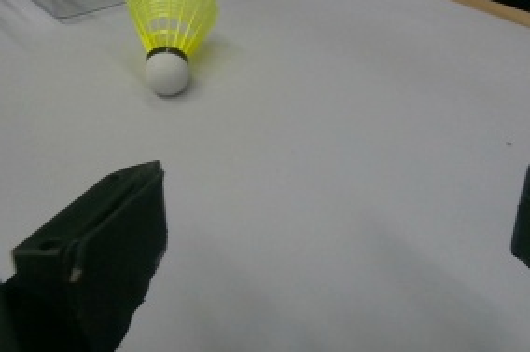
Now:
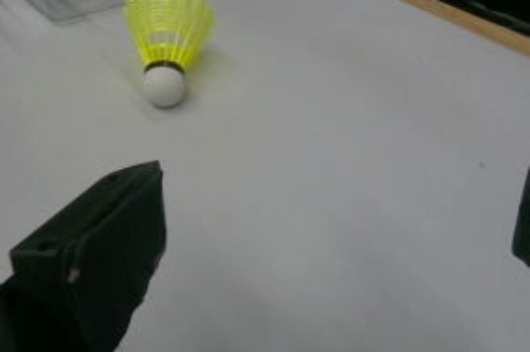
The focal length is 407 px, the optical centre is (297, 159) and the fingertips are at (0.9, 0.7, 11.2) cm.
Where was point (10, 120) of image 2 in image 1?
[11, 113]
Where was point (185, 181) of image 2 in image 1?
[188, 172]
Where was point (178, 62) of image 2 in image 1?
[181, 48]
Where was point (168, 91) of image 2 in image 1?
[171, 78]
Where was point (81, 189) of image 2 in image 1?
[82, 187]
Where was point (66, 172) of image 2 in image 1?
[65, 162]
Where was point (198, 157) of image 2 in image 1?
[202, 145]
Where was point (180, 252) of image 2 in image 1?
[181, 250]
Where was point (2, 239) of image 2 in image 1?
[4, 237]
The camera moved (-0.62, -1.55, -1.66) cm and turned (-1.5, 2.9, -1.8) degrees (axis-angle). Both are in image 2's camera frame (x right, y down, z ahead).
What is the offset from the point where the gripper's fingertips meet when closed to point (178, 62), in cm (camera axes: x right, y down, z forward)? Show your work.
Match in image 1: (181, 48)
Lens distortion: small
With the camera's turn undone = (181, 48) rotated by (1.5, -2.9, 1.8) degrees = (161, 31)
Shift in y = 31 - 62 = -31 px
Pixels from centre = 31 - 159 = -128 px
Depth = (focal length · move down - pixels from centre · move ahead) / shift = (407 · (-1.55) - (-128) · (-1.66)) / (-31) = (-630.85 - 212.48) / (-31) = -843.33 / (-31) = 27.2 cm
Right of the camera = (x - centre x) · depth / focal length = (178 - 297) · 27.2 / 407 = -8.0 cm
Down from the camera = (y - centre y) · depth / focal length = (62 - 159) · 27.2 / 407 = -6.5 cm
From the fingertips = (right, down, depth) - fingertips = (-8.0, -6.5, 27.2) - (0.9, 0.7, 11.2) = (-8.9, -7.2, 16.0) cm
Would closing now pinch that exact spot? no
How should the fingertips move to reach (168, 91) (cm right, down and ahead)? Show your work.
Match in image 1: (171, 78)
Lens distortion: small
With the camera's turn undone = (171, 78) rotated by (1.5, -2.9, 1.8) degrees = (150, 61)
Shift in y = 61 - 91 = -30 px
Pixels from centre = 61 - 159 = -98 px
Depth = (focal length · move down - pixels from centre · move ahead) / shift = (407 · (-1.55) - (-98) · (-1.66)) / (-30) = (-630.85 - 162.68) / (-30) = -793.53 / (-30) = 26.5 cm
Right of the camera = (x - centre x) · depth / focal length = (168 - 297) · 26.5 / 407 = -8.4 cm
Down from the camera = (y - centre y) · depth / focal length = (91 - 159) · 26.5 / 407 = -4.4 cm
From the fingertips = (right, down, depth) - fingertips = (-8.4, -4.4, 26.5) - (0.9, 0.7, 11.2) = (-9.3, -5.1, 15.3) cm
Would closing now pinch that exact spot? no
